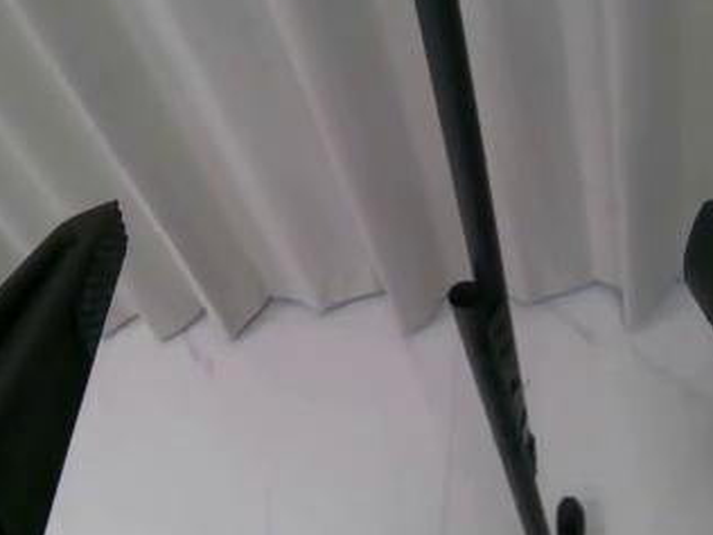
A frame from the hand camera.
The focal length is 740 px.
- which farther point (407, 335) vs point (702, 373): Point (407, 335).
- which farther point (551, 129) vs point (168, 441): Point (168, 441).
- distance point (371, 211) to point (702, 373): 0.61 meters.
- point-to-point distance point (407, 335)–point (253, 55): 0.61 meters.
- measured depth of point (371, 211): 1.24 meters.
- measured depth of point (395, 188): 1.24 meters.
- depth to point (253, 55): 1.08 meters.
